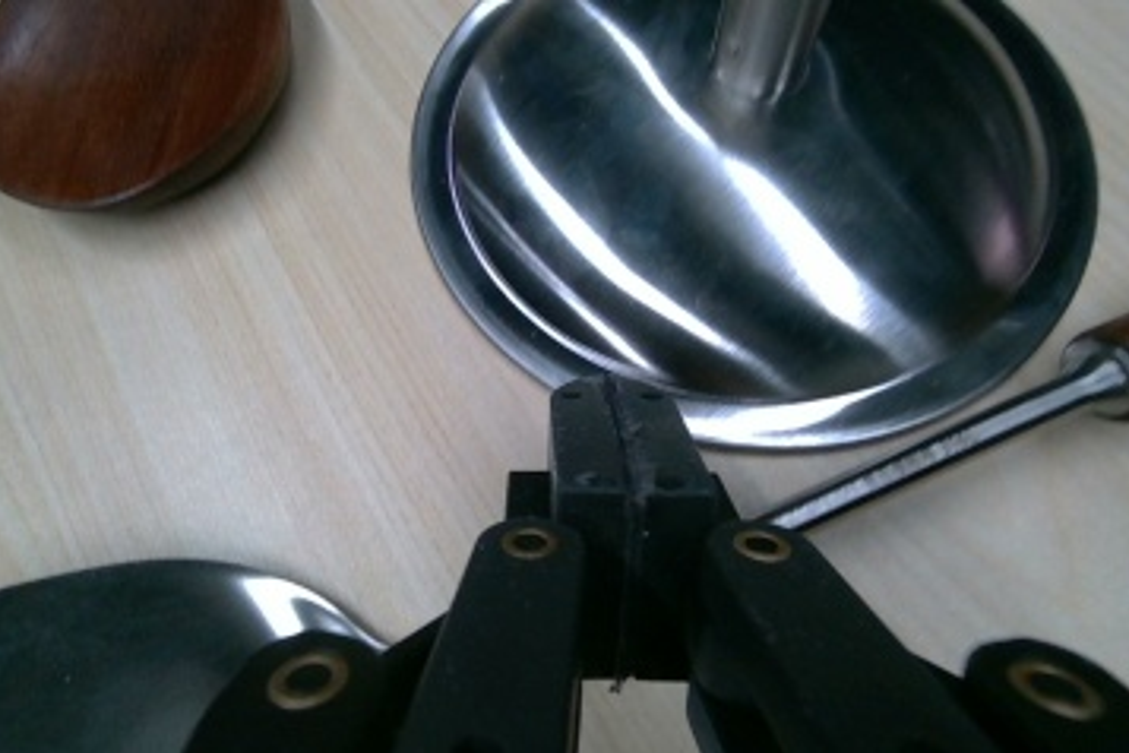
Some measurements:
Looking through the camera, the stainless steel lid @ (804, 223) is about 5 inches away.
